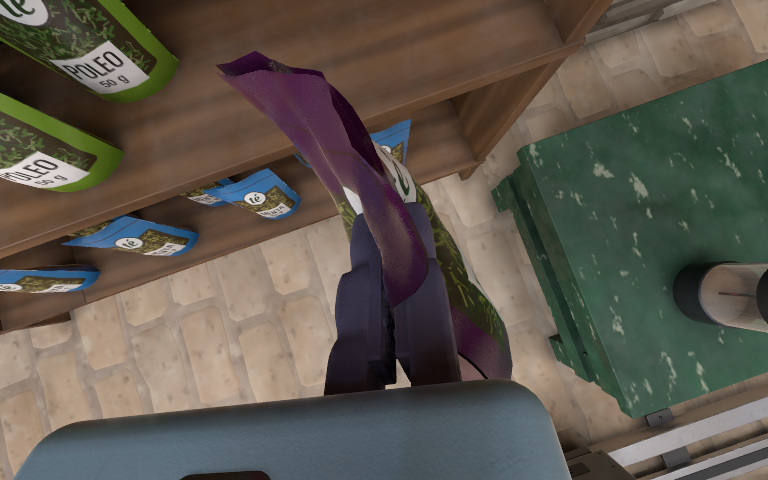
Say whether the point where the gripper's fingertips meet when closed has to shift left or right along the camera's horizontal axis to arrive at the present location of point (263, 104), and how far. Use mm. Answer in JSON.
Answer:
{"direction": "left", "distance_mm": 45}

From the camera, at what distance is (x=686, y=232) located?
21.47 inches

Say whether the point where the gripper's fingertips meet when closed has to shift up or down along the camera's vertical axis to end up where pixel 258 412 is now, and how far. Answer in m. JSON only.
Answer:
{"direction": "down", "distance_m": 0.038}

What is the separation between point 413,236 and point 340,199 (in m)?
0.077

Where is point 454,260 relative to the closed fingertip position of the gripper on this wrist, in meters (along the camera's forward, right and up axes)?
(0.014, 0.025, -0.015)

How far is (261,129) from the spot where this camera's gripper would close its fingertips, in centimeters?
27.4

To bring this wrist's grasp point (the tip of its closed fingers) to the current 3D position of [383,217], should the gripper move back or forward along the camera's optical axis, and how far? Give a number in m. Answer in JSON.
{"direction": "back", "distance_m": 0.040}

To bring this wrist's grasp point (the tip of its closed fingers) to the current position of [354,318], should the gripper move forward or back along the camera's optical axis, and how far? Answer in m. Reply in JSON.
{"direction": "back", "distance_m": 0.035}

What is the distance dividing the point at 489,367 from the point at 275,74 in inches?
5.00

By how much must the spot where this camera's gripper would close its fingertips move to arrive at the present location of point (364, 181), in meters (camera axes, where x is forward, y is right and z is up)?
(-0.032, -0.009, 0.009)

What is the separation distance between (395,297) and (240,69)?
0.092 metres

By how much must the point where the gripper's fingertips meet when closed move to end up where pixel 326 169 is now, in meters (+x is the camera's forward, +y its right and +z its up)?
(0.002, -0.025, 0.020)

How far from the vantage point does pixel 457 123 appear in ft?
2.326

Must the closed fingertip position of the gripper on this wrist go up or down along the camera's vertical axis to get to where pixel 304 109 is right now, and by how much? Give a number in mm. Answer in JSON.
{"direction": "up", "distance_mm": 28}

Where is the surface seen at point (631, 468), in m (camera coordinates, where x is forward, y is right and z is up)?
(0.775, 0.587, -0.542)

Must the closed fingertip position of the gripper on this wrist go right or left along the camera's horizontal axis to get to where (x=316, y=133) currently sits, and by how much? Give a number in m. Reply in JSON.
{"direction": "left", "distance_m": 0.023}

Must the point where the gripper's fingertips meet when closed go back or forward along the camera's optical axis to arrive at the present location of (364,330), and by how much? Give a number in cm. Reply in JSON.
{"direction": "back", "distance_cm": 3.7}

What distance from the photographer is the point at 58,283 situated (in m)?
0.632

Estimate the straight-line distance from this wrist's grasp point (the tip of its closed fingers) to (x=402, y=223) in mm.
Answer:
54

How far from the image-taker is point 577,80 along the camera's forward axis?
2.830 ft
